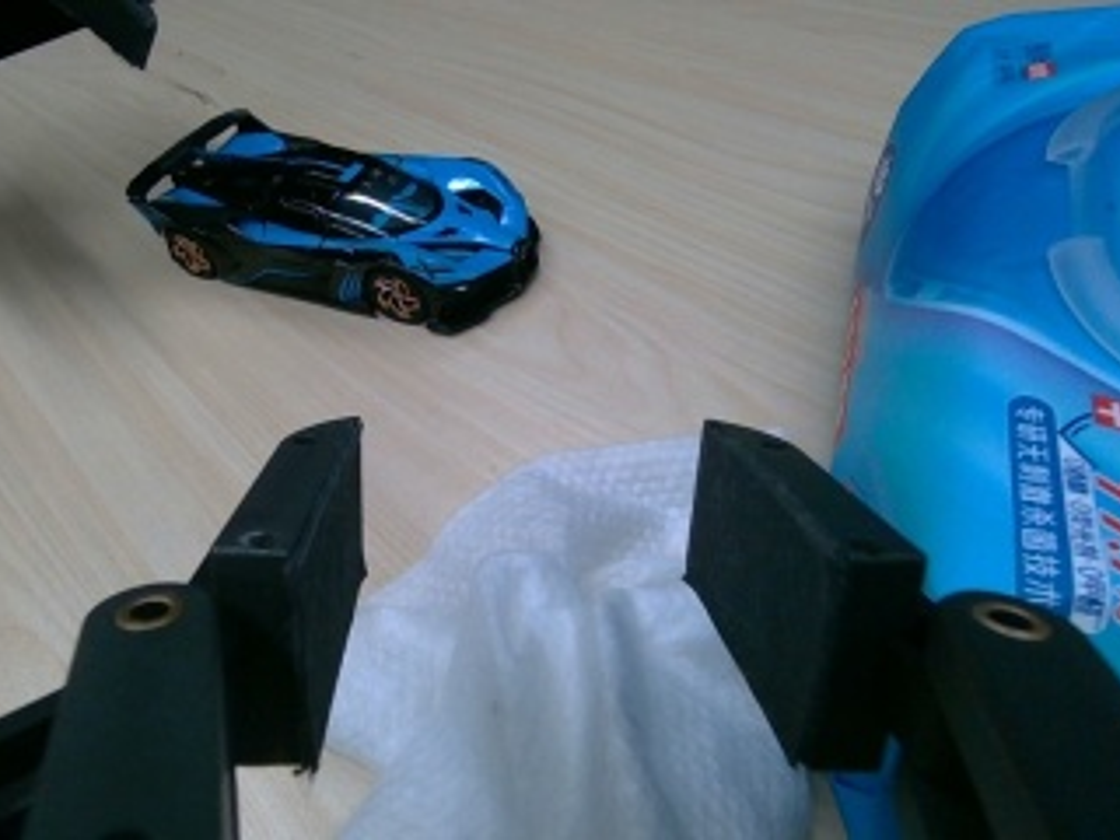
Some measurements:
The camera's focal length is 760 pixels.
(1) Say which is more distant from the camera: the white tissue seen at (551, 715) or the car seen at (379, 236).
Solution: The car
(2) Is the car seen at (379, 236) small enough across to fit a 10 centimeters opening?
Solution: Yes
(3) How far is the car seen at (379, 236) to the white tissue seen at (551, 715)? (in cm)
Solution: 16.0 centimeters
